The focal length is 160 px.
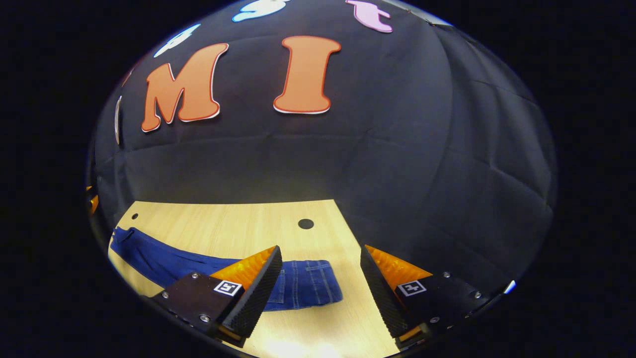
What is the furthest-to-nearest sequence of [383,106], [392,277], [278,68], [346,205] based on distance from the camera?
[346,205] > [383,106] > [278,68] > [392,277]

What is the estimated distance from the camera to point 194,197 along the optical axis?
489 millimetres

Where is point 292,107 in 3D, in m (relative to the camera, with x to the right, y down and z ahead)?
(-0.067, -0.216, 0.356)

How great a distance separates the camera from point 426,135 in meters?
0.358

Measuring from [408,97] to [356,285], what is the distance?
0.563 metres

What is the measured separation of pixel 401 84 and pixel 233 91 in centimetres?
43.6

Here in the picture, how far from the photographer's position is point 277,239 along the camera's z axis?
0.430 m

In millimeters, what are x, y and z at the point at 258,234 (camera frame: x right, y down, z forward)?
(-184, 179, 440)

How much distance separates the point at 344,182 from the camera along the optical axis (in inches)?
23.72

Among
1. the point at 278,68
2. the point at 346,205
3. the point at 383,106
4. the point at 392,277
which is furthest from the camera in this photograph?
the point at 346,205

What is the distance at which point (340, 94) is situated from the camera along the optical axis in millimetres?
356

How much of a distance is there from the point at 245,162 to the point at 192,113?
252 mm

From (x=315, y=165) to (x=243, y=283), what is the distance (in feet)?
1.529

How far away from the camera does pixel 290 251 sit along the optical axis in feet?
1.286

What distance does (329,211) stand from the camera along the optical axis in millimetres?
591

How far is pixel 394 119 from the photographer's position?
1.258ft

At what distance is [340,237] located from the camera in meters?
0.460

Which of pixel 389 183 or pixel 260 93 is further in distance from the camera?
pixel 389 183

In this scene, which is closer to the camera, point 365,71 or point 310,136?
point 365,71

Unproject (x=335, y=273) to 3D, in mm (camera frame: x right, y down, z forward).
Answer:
(41, 254, 333)

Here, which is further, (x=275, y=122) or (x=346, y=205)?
(x=346, y=205)

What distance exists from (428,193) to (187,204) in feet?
2.986

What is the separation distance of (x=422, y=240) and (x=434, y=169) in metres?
0.306
